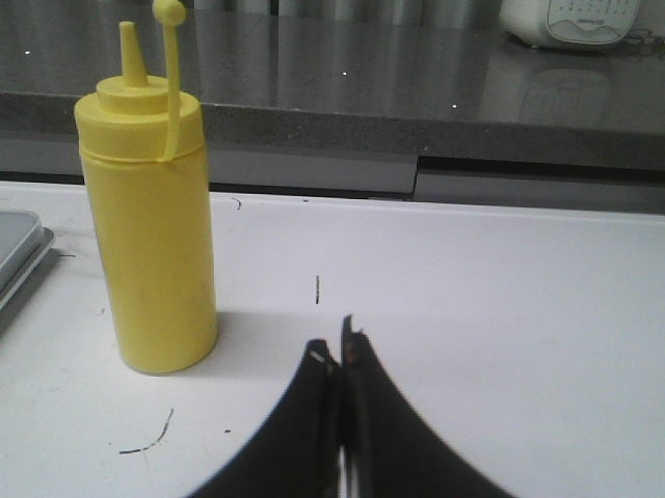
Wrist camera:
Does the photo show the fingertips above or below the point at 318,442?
Above
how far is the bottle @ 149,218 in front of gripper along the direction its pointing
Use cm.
Around 15 cm
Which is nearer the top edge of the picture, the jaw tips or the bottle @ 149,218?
The bottle @ 149,218
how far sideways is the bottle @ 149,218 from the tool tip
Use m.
Left by 0.10 m
